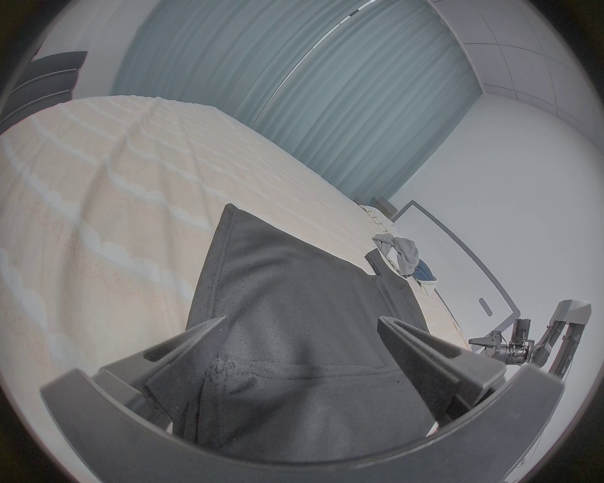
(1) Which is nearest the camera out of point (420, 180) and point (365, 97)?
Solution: Point (365, 97)
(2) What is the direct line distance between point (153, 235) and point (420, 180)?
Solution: 2259 millimetres
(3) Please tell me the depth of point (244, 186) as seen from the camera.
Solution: 278 millimetres
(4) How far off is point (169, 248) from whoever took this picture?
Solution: 115 millimetres
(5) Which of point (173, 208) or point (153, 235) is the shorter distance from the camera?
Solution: Point (153, 235)
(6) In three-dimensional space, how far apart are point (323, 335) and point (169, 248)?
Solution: 165 millimetres
